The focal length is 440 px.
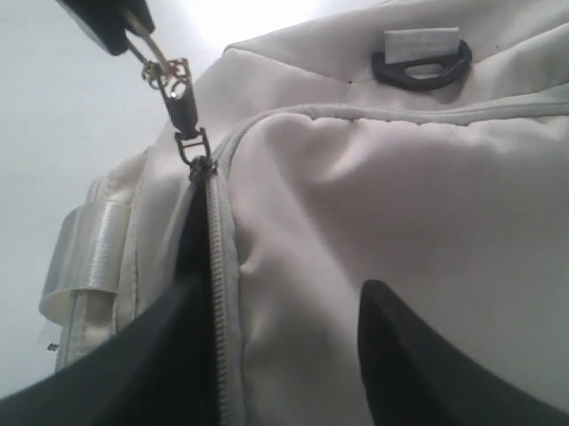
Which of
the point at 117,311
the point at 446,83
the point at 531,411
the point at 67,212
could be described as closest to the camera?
the point at 531,411

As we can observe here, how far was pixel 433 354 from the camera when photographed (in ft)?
0.26

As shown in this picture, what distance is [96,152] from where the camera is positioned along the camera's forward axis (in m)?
0.35

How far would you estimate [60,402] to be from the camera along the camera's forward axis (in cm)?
6.3

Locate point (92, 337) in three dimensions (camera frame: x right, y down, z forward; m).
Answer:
(-0.068, 0.051, 0.157)

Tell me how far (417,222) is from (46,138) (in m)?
0.31

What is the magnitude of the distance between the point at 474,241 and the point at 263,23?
32.3 centimetres

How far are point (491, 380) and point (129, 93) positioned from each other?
380mm

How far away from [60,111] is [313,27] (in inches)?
9.79

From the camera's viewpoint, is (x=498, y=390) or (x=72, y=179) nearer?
(x=498, y=390)

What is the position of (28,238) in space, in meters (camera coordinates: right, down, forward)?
(-0.182, 0.031, 0.315)

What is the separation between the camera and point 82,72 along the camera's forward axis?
40.2 centimetres

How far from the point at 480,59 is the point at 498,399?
21.9 centimetres

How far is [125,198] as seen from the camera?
190 millimetres

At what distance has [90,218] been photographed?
17.9 cm

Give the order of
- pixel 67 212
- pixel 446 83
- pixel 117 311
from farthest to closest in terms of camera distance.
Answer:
pixel 67 212 → pixel 446 83 → pixel 117 311

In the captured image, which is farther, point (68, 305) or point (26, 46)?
point (26, 46)

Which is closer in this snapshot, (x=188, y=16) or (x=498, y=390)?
(x=498, y=390)

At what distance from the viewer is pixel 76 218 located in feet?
0.60

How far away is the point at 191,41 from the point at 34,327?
28.1 cm

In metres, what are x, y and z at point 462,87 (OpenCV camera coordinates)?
(0.096, -0.058, 0.237)

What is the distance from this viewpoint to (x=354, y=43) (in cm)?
24.5

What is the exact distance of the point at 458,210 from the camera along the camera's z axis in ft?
0.64
